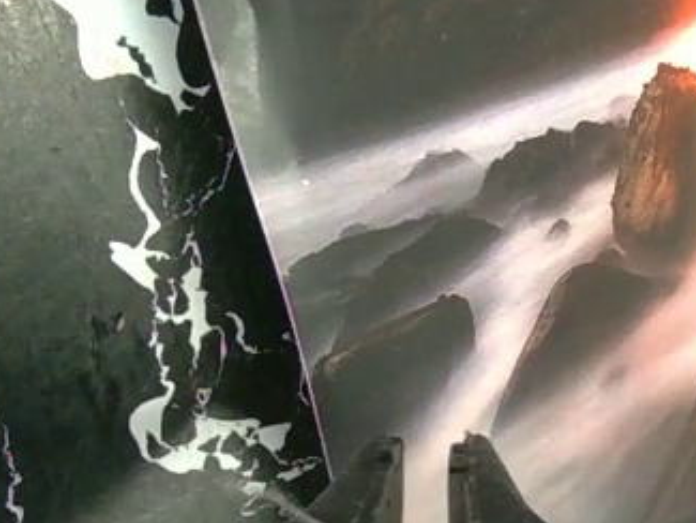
Operator: How far away does the surface at (542, 440) sit from the point where this was shot (centimetres)? Leave out the unit.
Robot: 19.5
Operator: If I'm looking through this camera, how far away is the surface at (228, 22) (centimetres)? Leave out the unit.
Robot: 14.8
Operator: Tell me the distance from the camera to the surface at (230, 95). Report lengths in centimetres. Leave out the unit.
Robot: 15.0
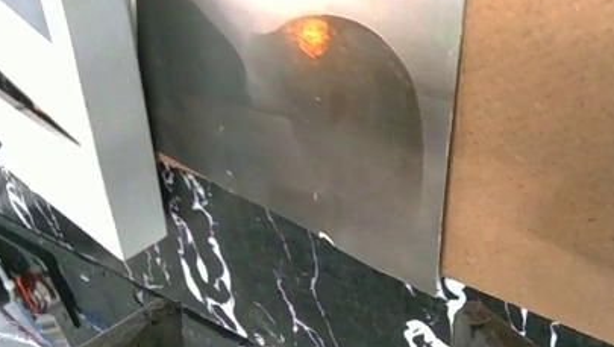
Operator: How far away does the surface at (64, 140) sit from the point where this was shot (centimetres)? Leave out the unit.
Robot: 33.0
Operator: If I'm looking through this camera, how far away is the surface at (297, 325) (centimetres)? Leave out the unit.
Robot: 27.7
Operator: Tell me the distance from the camera to the surface at (373, 53). Report lengths in centimetres. Leave out the unit.
Robot: 17.6
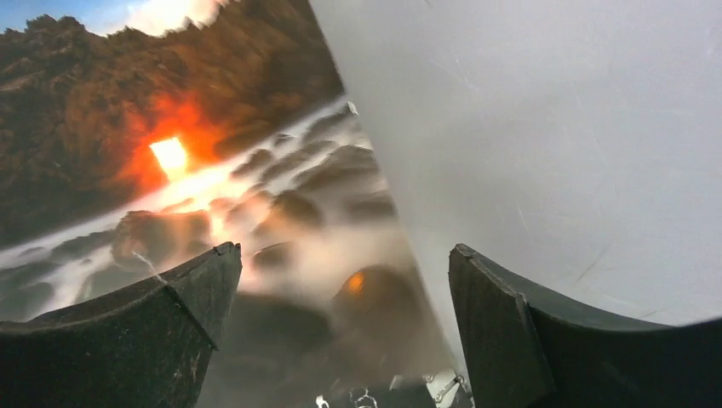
Operator: How far away does the surface at (289, 163) sit from the point where this was shot (centimetres)? Leave out the unit.
Robot: 38.0
Operator: If I'm looking through this camera, how far away is the surface at (702, 20) (centimetres)? Leave out the unit.
Robot: 18.5
Operator: Tell me the distance from the camera to the surface at (146, 74). Report lengths in centimetres. Leave out the unit.
Robot: 32.3
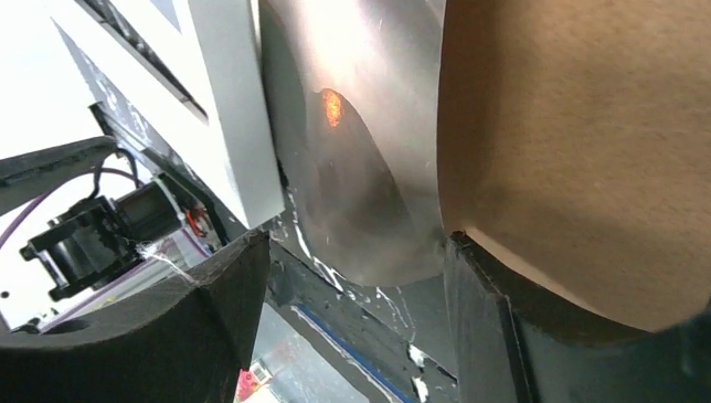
Operator: How far away does the surface at (480, 145) sit from the point where this was shot (centimetres)? Leave out the unit.
Robot: 13.6
Operator: If I'm looking through this camera, how far away is the surface at (240, 144) (centimetres)? Leave out the unit.
Robot: 23.5
Operator: Tell me the distance from the camera to the surface at (319, 97). Report lengths in centimetres. Leave out the unit.
Robot: 18.3
